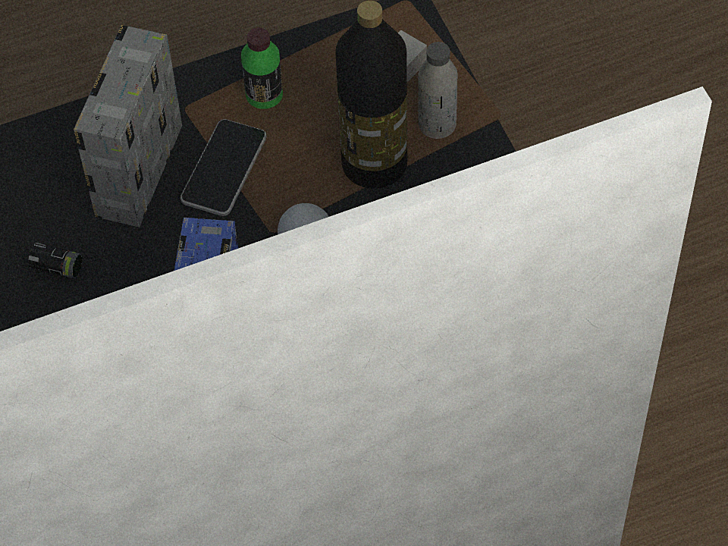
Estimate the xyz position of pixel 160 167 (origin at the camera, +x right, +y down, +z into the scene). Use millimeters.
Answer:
(-270, -139, 2607)

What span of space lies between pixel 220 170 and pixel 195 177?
0.034 meters

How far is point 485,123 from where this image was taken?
8.702 feet

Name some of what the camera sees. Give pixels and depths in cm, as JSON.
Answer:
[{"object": "bottle", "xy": [372, 99], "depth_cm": 243.7}]

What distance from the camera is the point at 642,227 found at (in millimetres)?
2107

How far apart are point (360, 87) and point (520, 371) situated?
1.367ft

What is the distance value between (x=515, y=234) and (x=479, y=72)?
1.833 metres

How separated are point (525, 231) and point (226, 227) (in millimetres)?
446

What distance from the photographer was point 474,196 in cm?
192.5

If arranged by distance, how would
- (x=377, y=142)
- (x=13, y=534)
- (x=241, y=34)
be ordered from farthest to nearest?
1. (x=241, y=34)
2. (x=377, y=142)
3. (x=13, y=534)

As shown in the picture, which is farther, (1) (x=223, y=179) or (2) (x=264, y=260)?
(1) (x=223, y=179)

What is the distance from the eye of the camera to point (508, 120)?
3.750 m

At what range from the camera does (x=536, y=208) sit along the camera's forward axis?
198.9 centimetres

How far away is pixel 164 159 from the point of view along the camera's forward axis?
261.9 centimetres

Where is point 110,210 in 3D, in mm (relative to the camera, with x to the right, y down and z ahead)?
(-330, -81, 2561)

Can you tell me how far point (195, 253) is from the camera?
2301mm

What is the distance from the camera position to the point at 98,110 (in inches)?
95.93

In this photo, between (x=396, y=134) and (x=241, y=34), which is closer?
(x=396, y=134)
